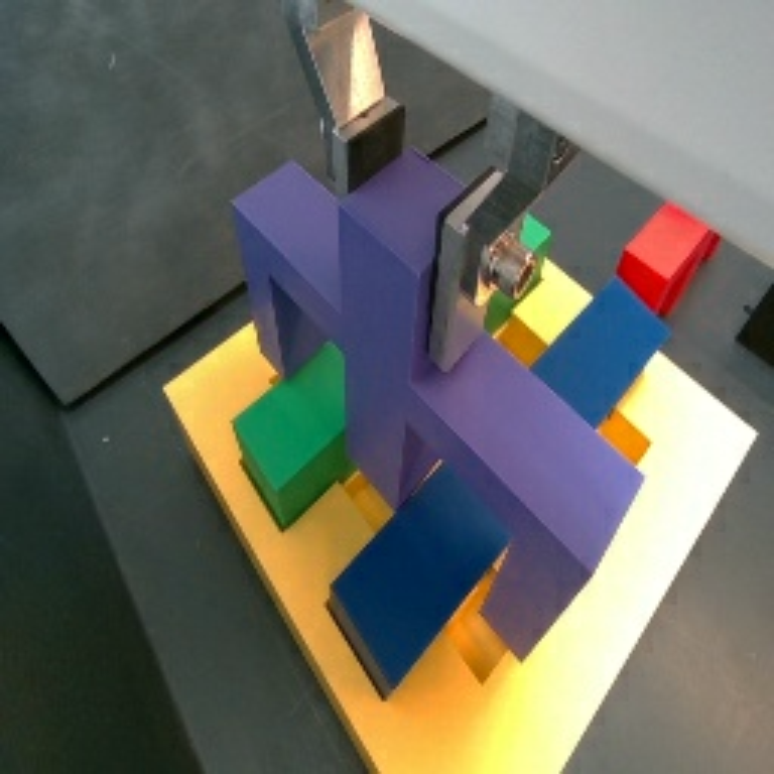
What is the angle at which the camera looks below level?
52°
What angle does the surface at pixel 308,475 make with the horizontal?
88°
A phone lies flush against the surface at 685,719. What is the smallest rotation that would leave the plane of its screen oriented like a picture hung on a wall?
90°
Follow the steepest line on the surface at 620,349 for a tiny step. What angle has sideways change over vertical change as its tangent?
88°
